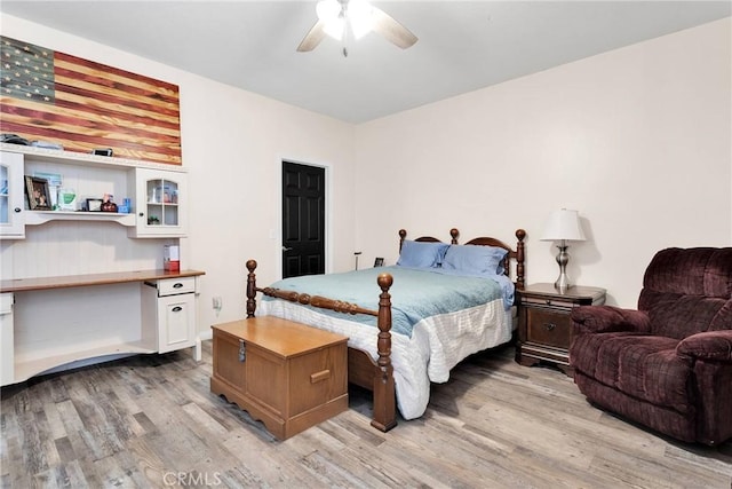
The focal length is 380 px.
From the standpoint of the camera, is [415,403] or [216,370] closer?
[415,403]

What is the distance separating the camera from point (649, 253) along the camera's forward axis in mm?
3113

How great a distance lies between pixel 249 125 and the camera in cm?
429

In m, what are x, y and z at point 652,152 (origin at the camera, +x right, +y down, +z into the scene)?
(2.32, -0.74, 3.08)

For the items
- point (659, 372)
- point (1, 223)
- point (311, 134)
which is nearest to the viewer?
point (659, 372)

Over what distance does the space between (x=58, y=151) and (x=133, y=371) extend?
5.87ft

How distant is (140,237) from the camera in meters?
3.21

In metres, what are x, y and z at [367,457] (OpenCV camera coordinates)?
(0.01, 1.08, 1.92)

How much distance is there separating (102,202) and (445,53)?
315cm

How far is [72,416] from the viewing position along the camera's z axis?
2346 mm

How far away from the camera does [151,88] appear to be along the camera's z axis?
3.52 metres

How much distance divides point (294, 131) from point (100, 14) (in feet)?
7.35

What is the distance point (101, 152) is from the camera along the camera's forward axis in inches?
121

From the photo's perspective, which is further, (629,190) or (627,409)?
(629,190)

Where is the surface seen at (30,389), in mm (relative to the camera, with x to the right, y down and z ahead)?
(-2408, 1042, 2725)

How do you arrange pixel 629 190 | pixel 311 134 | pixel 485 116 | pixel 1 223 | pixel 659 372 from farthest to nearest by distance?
pixel 311 134 > pixel 485 116 > pixel 629 190 > pixel 1 223 > pixel 659 372

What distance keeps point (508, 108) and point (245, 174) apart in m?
2.92

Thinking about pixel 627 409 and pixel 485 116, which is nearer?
pixel 627 409

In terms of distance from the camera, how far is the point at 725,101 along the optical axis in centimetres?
279

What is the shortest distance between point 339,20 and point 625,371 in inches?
107

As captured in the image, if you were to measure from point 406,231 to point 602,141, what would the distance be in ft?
7.60

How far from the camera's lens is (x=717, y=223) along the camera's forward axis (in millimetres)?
2814

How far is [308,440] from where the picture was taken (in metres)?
2.08
